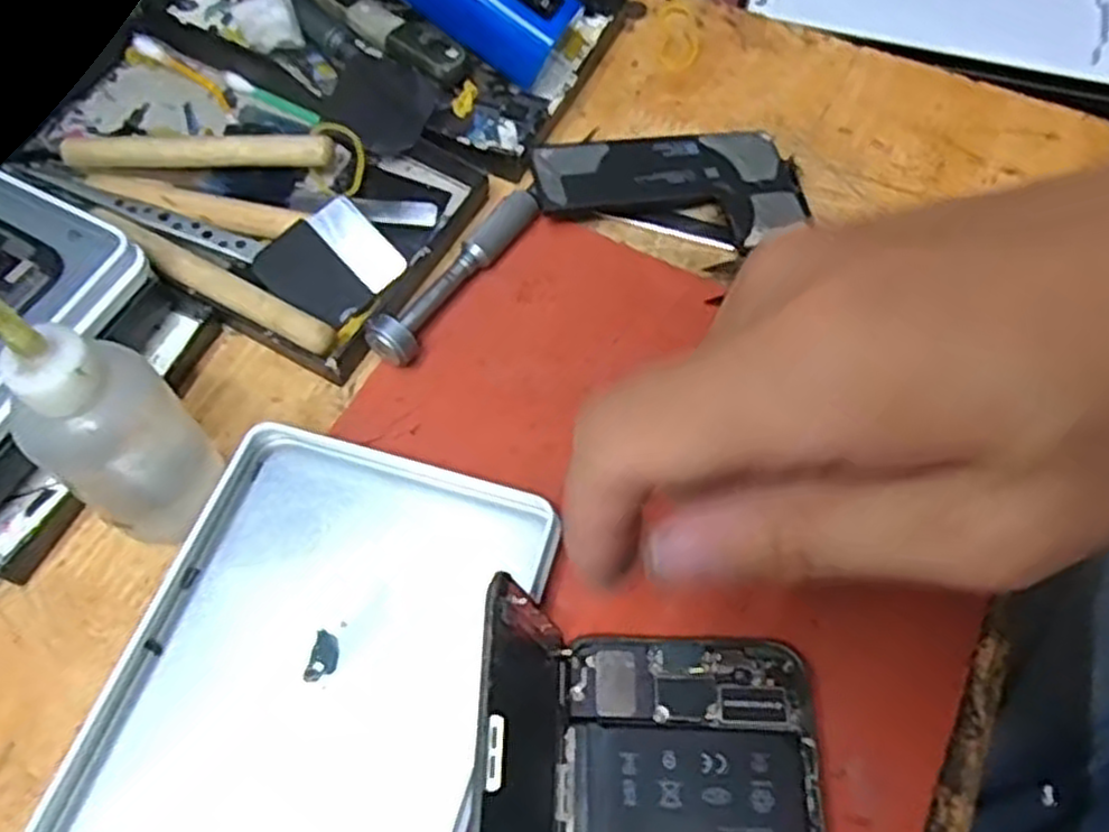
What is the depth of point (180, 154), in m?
0.304
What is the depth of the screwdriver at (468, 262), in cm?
29.3
